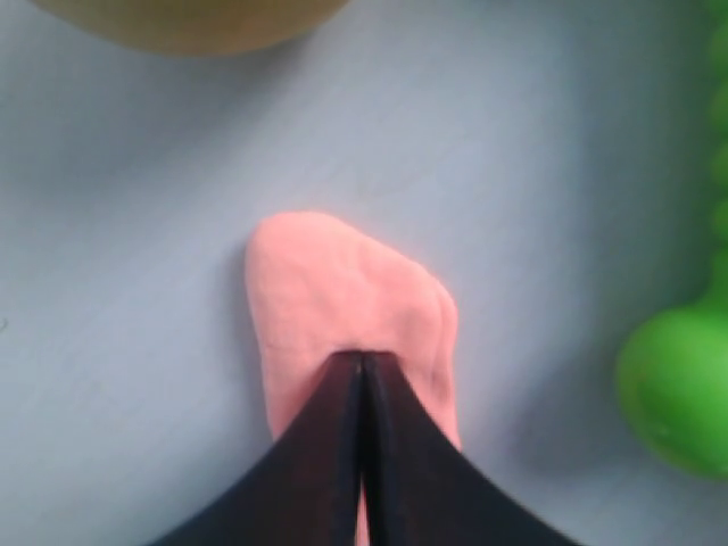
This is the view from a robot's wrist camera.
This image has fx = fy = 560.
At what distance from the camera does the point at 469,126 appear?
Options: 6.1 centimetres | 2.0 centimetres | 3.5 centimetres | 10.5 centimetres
10.5 centimetres

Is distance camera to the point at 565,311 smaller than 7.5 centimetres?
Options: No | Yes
No

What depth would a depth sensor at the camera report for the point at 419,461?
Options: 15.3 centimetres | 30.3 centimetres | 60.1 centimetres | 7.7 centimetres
7.7 centimetres

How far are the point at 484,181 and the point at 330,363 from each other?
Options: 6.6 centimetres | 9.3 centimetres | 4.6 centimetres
4.6 centimetres

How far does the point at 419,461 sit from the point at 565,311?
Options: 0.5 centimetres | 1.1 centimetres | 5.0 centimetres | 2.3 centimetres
5.0 centimetres

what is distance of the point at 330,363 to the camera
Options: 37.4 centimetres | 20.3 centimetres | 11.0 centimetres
11.0 centimetres

